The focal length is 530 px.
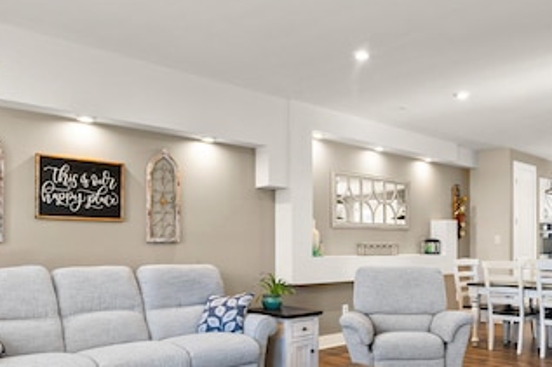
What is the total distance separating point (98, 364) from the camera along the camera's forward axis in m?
3.38

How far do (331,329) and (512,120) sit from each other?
131 inches

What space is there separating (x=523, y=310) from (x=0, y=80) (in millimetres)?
5088

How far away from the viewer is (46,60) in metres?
4.26

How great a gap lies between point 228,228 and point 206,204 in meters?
0.33

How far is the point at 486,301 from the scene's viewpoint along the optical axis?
18.7ft

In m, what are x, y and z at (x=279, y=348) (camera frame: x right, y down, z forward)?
(0.04, 1.44, 4.52)

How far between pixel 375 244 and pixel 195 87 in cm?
307

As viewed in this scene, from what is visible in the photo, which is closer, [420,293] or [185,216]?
[420,293]

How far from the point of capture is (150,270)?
4.42m

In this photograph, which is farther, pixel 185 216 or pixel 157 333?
pixel 185 216

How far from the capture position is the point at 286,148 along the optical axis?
557 cm

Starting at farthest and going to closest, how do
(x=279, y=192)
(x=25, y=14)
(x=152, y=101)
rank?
(x=279, y=192), (x=152, y=101), (x=25, y=14)

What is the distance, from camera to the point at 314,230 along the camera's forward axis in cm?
597

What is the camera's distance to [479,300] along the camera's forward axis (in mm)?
5874

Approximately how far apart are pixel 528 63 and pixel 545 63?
14cm

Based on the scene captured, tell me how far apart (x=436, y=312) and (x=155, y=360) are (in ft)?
7.32

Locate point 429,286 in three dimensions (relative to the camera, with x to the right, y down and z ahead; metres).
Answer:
(1.31, 0.87, 4.27)

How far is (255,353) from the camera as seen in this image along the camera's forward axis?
3.95 metres

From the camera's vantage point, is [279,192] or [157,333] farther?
[279,192]

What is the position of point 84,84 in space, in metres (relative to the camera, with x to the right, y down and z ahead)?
(-1.40, -0.72, 4.41)

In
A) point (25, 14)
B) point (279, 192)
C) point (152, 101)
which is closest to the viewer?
point (25, 14)

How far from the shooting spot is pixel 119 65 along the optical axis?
4.61 metres
